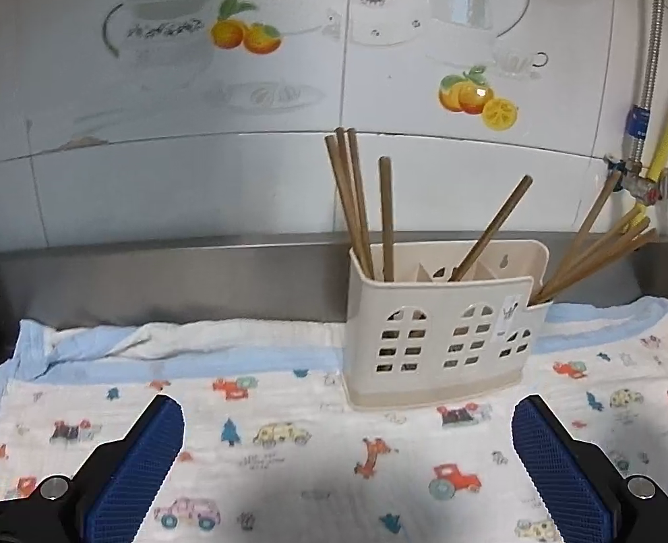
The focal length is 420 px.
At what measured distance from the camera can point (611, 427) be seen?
1.119 ft

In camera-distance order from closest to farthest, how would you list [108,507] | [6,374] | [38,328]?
[108,507] → [6,374] → [38,328]

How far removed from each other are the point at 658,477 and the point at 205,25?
2.008 feet

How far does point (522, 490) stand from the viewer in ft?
0.948

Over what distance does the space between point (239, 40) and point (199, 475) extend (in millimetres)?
380

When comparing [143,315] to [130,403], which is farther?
[143,315]

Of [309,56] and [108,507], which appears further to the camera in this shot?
[309,56]

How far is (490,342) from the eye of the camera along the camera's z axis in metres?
0.354

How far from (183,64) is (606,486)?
1.348 feet

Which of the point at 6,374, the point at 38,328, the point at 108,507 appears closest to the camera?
the point at 108,507

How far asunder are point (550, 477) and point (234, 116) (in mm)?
380

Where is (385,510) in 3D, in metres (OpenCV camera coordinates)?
(0.038, 0.184, 0.281)

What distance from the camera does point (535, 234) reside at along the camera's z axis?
0.484m

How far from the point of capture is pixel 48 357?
37.9cm

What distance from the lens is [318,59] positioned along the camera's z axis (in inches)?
14.03

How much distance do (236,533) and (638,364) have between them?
0.502 meters

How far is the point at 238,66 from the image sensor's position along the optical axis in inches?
13.64

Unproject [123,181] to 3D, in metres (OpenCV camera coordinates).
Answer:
(-0.216, -0.092, 0.379)

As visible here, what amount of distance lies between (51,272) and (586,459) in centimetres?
47.9

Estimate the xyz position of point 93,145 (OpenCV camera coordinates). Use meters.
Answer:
(-0.242, -0.127, 0.353)

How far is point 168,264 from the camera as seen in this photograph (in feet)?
1.317

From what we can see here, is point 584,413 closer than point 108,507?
No

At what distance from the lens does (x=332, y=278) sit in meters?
0.442
